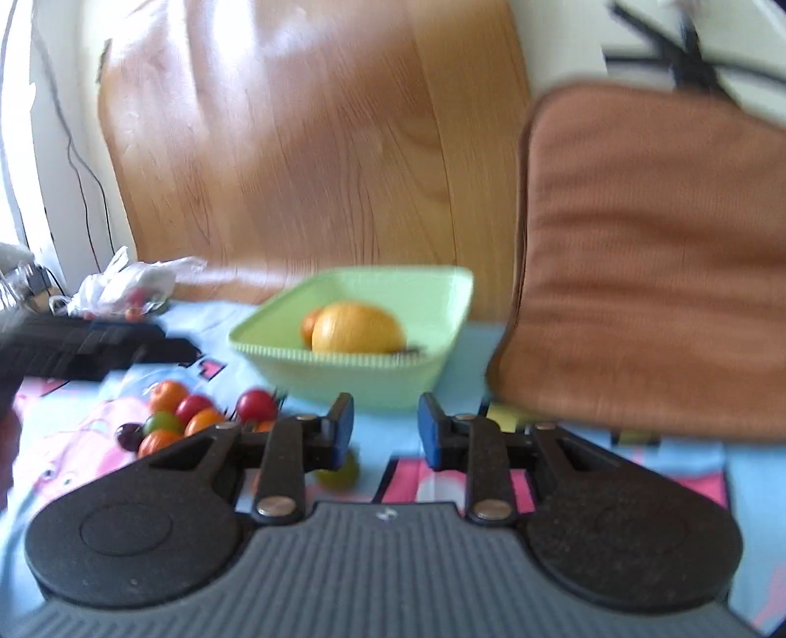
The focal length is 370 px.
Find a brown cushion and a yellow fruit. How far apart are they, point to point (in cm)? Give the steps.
Brown cushion: at (651, 295), depth ≈ 26.9 cm
Yellow fruit: at (348, 326), depth ≈ 24.1 cm
Gap across the image ≈ 26.9 cm
Depth gap = 26.9 - 24.1 = 2.8 cm
Straight-line distance = √(gap across the image² + depth gap²) = √(26.9² + 2.8²) = 27.0 cm
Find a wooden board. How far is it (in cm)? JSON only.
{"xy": [282, 140], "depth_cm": 37.6}
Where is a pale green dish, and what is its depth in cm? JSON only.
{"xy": [430, 300], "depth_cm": 35.0}
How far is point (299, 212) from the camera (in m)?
0.43
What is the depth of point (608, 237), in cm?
27.3
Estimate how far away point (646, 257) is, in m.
0.26
